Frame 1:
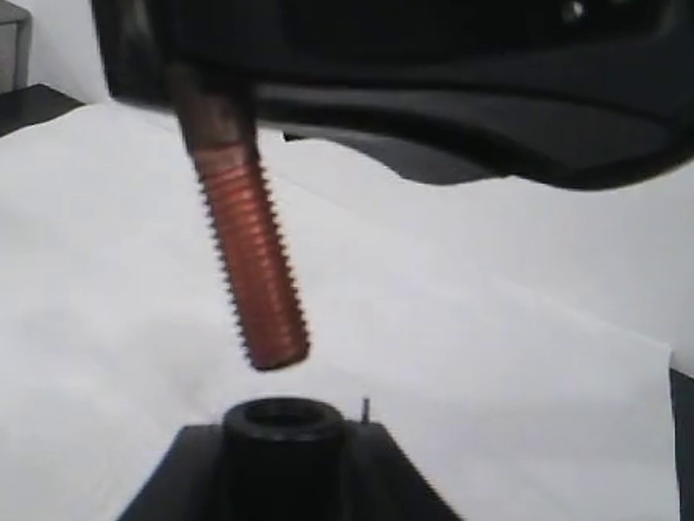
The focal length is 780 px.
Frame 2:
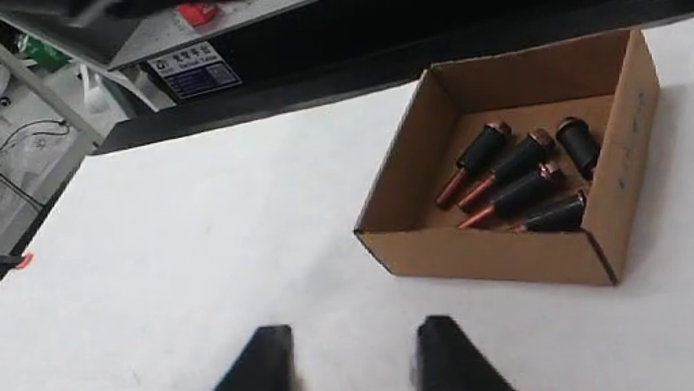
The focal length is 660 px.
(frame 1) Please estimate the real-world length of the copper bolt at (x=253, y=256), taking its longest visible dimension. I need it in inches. 1.6 in
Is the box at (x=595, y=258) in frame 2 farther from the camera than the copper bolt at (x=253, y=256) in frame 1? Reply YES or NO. YES
